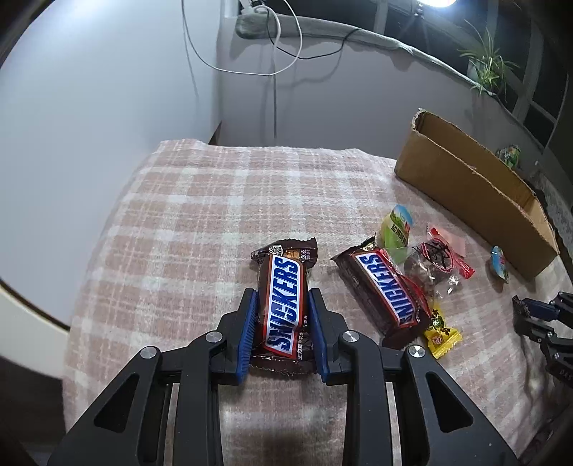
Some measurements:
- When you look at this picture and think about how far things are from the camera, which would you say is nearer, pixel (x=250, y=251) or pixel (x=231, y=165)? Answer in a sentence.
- Pixel (x=250, y=251) is closer.
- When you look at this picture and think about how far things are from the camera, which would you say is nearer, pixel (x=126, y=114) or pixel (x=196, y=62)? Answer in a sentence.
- Pixel (x=126, y=114) is closer.
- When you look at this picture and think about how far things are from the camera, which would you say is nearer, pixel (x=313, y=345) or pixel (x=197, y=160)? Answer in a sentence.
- Pixel (x=313, y=345) is closer.
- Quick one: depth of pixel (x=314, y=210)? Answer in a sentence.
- I'd estimate 17.4 cm.
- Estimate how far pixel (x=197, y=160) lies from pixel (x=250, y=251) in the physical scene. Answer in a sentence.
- The distance is about 11.9 cm.
